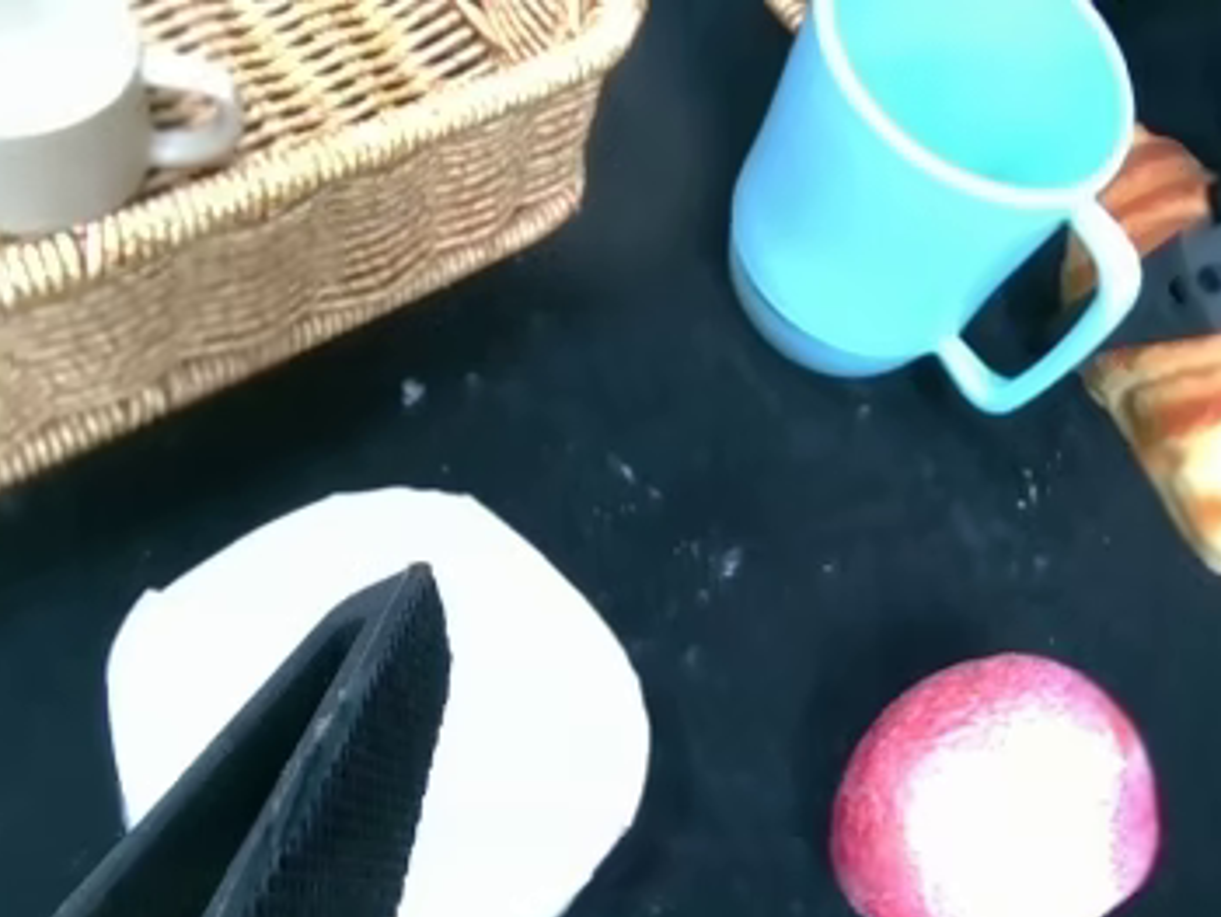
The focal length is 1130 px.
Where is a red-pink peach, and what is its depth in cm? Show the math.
Pixel: (995, 810)
Edge pixels: (840, 887), (1140, 737)
Span in pixels = sqrt((1140 - 840)**2 + (887 - 737)**2) = 335 px
Physical span ~ 7.5 cm
Depth = focal length * physical span / span in pixels = 1130 * 7.5 / 335 = 25.3 cm
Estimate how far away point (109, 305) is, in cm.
21.5
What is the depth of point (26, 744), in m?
0.230
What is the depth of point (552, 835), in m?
0.231
